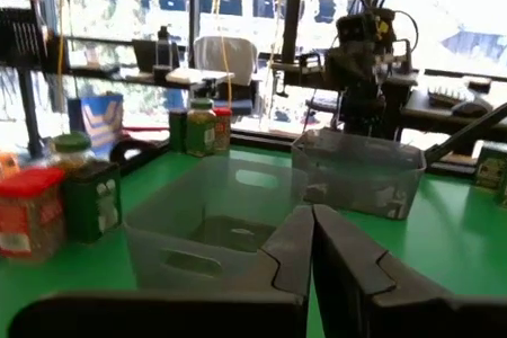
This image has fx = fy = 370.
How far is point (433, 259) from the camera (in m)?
0.431
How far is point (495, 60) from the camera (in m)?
2.777
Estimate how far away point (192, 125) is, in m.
0.702
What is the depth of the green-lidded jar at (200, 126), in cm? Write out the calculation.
Real size ≈ 5.1 cm
Opposite edges: (187, 126), (214, 128)
Size in pixels = √((214 - 187)² + (128 - 126)²) = 27 px
Distance = focal length · real size / size in pixels = 370 · 5.1 / 27 = 69.9 cm
